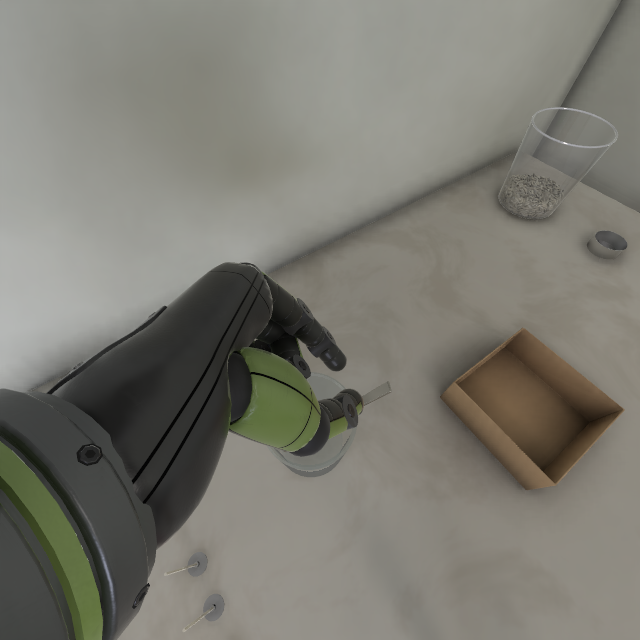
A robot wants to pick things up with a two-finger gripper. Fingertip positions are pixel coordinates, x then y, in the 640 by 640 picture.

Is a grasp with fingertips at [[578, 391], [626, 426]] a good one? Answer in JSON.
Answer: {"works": false, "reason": "finger_hits_object"}

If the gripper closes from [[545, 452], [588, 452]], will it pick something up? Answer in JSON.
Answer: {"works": false, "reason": "slips"}

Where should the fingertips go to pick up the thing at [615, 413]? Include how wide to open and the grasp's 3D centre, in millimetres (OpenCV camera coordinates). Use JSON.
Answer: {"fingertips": [[547, 433], [587, 472]], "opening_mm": 38, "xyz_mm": [216, 116, 275]}

